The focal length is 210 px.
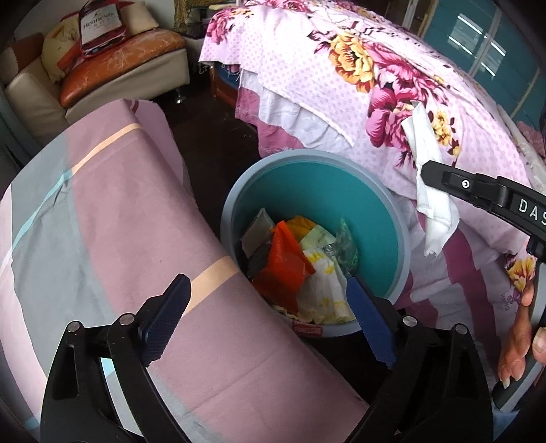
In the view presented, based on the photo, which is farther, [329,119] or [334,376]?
[329,119]

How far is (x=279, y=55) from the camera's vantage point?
1.030 feet

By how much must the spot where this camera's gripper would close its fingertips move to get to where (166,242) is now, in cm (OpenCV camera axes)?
(-7.6, -1.9, 1.5)

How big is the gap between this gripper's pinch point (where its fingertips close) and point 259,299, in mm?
25

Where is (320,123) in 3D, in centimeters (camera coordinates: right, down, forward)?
(10.6, -19.6, 37.6)

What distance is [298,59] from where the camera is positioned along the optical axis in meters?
0.297

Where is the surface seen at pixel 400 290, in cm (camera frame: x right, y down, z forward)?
(15.2, 7.9, 19.6)

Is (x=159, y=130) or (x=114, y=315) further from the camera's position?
(x=159, y=130)

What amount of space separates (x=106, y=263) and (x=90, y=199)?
7.5 cm

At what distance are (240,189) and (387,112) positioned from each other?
0.238m

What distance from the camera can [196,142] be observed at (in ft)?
2.879

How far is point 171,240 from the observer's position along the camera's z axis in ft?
0.481

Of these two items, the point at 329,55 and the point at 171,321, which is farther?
the point at 329,55

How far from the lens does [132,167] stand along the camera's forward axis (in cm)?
17.1

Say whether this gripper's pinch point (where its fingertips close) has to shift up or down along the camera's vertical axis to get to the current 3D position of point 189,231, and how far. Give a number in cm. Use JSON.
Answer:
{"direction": "up", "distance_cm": 2.7}

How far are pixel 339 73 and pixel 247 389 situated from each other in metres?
0.415

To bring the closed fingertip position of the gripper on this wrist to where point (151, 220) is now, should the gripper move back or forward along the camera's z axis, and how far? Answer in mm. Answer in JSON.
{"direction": "forward", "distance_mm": 20}

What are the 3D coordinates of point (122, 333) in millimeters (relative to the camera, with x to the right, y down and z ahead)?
(-55, 42, 57)

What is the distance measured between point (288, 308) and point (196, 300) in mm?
115

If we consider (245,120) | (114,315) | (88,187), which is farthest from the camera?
(245,120)

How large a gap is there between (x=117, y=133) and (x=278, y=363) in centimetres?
28.9

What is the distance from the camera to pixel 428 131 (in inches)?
4.39

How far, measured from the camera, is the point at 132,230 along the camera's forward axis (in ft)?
0.477

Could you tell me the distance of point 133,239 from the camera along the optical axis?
142 millimetres

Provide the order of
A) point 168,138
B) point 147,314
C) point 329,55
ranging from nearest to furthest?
point 147,314 → point 329,55 → point 168,138

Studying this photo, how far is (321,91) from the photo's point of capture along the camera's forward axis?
31.7 cm

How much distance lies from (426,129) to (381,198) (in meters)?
0.161
